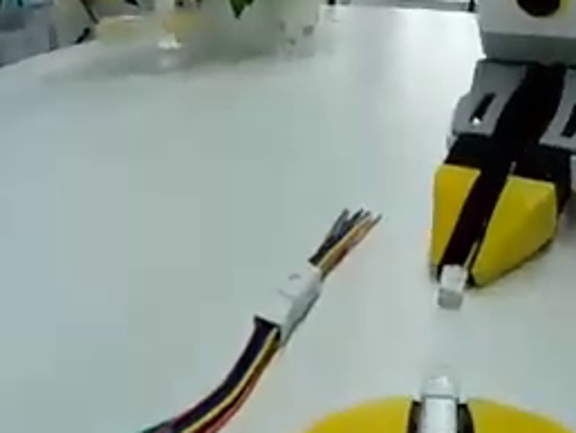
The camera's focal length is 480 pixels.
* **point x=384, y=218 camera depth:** 0.225 m.
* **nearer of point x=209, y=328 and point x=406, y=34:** Point x=209, y=328.
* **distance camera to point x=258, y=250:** 0.208 m.
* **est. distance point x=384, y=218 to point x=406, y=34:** 0.753 m.
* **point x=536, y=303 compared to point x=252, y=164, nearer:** Point x=536, y=303.
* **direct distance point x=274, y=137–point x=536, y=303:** 0.227 m.
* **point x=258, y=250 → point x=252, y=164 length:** 0.099 m.
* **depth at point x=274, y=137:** 0.339 m.
